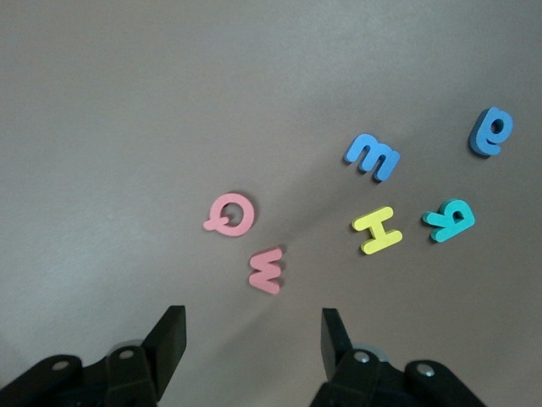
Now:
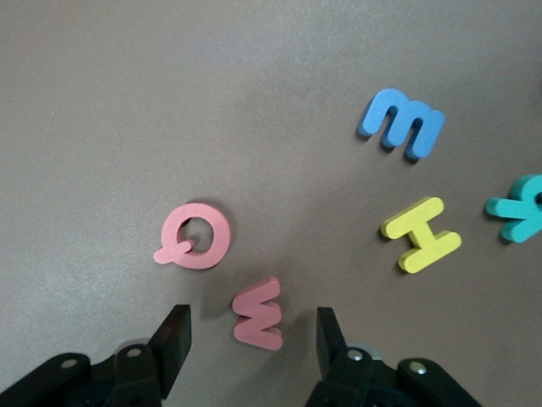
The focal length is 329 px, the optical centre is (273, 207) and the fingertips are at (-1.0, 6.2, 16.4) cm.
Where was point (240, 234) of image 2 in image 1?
[260, 216]
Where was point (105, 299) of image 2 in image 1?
[166, 249]
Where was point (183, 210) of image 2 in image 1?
[225, 197]
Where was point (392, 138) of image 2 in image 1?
[365, 166]
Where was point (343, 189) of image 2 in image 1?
[330, 195]
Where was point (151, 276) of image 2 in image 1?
[199, 237]
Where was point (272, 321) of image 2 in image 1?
[274, 275]
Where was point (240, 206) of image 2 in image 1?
[262, 198]
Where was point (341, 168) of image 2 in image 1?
[330, 181]
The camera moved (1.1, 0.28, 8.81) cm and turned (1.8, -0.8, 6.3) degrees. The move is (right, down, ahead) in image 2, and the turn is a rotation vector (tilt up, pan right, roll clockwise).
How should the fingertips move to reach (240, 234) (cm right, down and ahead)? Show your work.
Match in image 1: (260, 216)
Lens distortion: small
Without the rotation = (260, 216) rotated by (-1.8, 0.8, -6.3) degrees = (266, 227)
Shift in x = 266 - 240 = 26 px
Pixels from centre = 266 - 273 = -7 px
Depth = (focal length * move right - pixels from centre * move ahead) / shift = (329 * 1.1 - (-7) * 8.81) / 26 = (361.9 - (-61.67)) / 26 = 423.57 / 26 = 16.3 cm
Right of the camera = (x - centre x) * depth / focal length = (240 - 273) * 16.3 / 329 = -1.6 cm
Down from the camera = (y - centre y) * depth / focal length = (234 - 207) * 16.3 / 329 = 1.3 cm
Offset = (right, down, depth) - fingertips = (-1.6, 1.3, 16.3) - (-1.0, 6.2, 16.4) = (-0.6, -4.9, -0.1) cm
Between the fingers? no
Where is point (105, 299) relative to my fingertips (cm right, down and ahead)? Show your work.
Match in image 1: (166, 249)
Lens distortion: small
Without the rotation = (166, 249) rotated by (-1.8, 0.8, -6.3) degrees = (176, 271)
Shift in x = 176 - 105 = 71 px
Pixels from centre = 176 - 273 = -97 px
Depth = (focal length * move right - pixels from centre * move ahead) / shift = (329 * 1.1 - (-97) * 8.81) / 71 = (361.9 - (-854.57)) / 71 = 1216.47 / 71 = 17.1 cm
Right of the camera = (x - centre x) * depth / focal length = (105 - 273) * 17.1 / 329 = -8.7 cm
Down from the camera = (y - centre y) * depth / focal length = (299 - 207) * 17.1 / 329 = 4.8 cm
Offset = (right, down, depth) - fingertips = (-8.7, 4.8, 17.1) - (-1.0, 6.2, 16.4) = (-7.7, -1.4, 0.7) cm
Between the fingers? no
